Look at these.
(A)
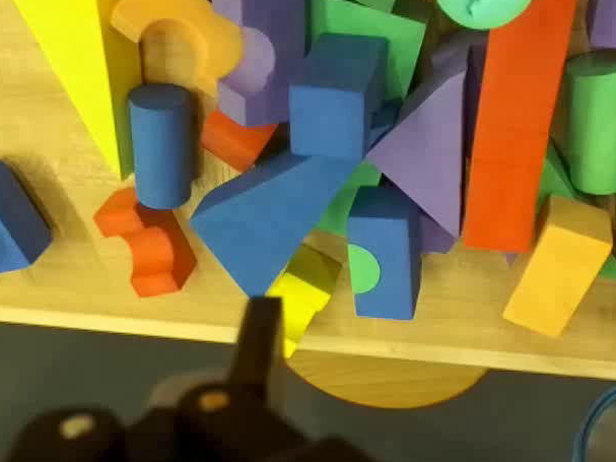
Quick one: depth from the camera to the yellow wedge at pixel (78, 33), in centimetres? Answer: It's about 44.6cm away.
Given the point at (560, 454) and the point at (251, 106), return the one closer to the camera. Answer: The point at (251, 106), I think.
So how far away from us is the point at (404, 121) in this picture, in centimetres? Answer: The point at (404, 121) sits about 40.4cm away.
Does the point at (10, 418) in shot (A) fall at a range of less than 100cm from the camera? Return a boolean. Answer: false
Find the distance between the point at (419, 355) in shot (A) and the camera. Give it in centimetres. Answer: Around 58.1cm.
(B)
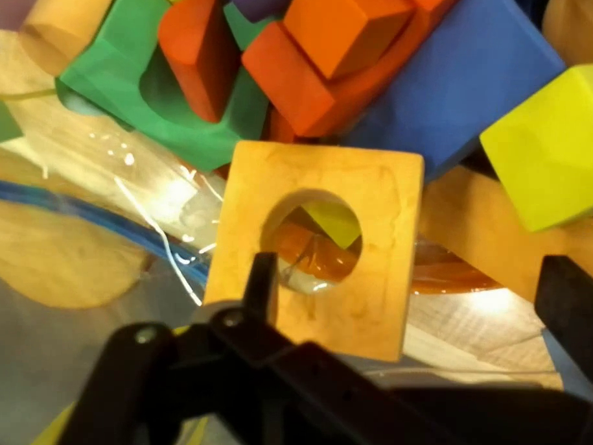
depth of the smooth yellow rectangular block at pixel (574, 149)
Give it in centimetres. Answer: Somewhere near 12.9cm.
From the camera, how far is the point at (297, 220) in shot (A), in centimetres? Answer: It's roughly 44.2cm from the lens.
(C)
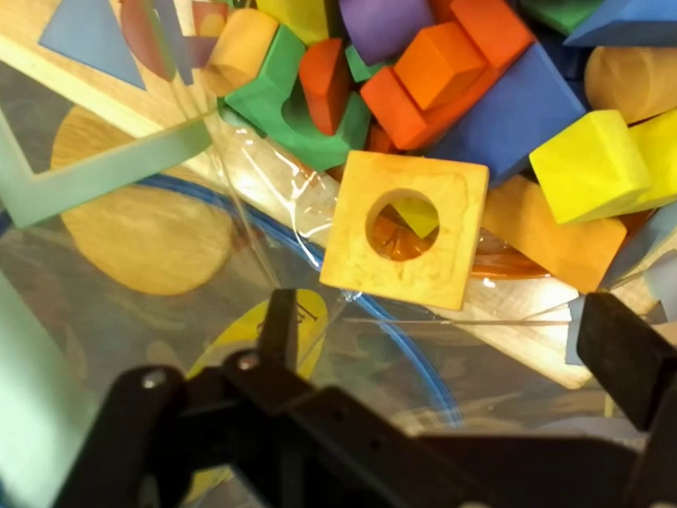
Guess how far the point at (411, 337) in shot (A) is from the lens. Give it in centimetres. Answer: The depth is 57.2cm.
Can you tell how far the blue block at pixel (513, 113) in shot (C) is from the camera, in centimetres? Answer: Maybe 24.0cm.
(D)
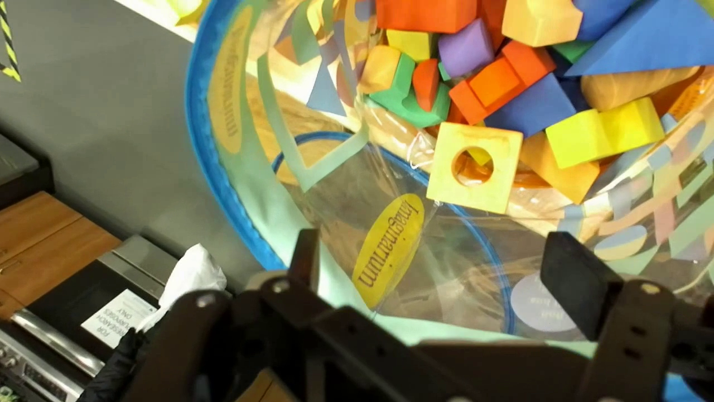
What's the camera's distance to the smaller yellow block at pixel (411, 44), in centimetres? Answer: Roughly 36.7cm.
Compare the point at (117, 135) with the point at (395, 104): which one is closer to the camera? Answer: That would be the point at (395, 104).
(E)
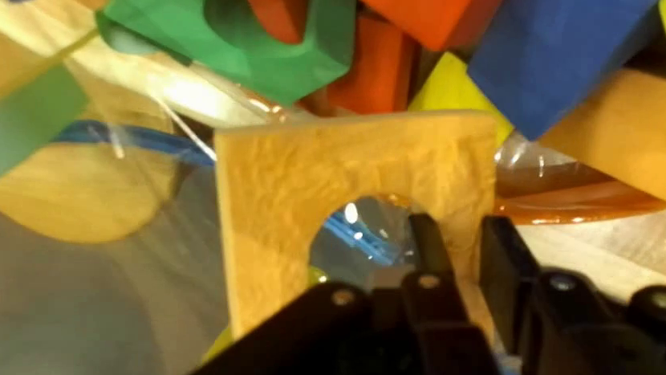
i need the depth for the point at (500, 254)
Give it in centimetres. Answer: I'd estimate 14.5cm.
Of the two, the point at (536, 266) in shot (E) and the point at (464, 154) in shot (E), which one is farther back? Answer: The point at (464, 154) in shot (E), it's more distant.
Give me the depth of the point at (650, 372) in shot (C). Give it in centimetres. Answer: Somewhere near 12.4cm.
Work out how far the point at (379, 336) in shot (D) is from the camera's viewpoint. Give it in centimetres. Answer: 8.7cm from the camera.
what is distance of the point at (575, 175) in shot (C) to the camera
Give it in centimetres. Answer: Looks like 22.1cm.
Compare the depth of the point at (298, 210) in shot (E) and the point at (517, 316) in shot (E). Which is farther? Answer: Probably the point at (298, 210) in shot (E).
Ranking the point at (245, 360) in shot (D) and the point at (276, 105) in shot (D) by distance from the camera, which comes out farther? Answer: Farther: the point at (276, 105) in shot (D)
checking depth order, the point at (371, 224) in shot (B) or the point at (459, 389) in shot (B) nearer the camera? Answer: Should be the point at (459, 389) in shot (B).
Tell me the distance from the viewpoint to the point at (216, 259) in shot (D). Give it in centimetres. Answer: About 238.1cm from the camera.
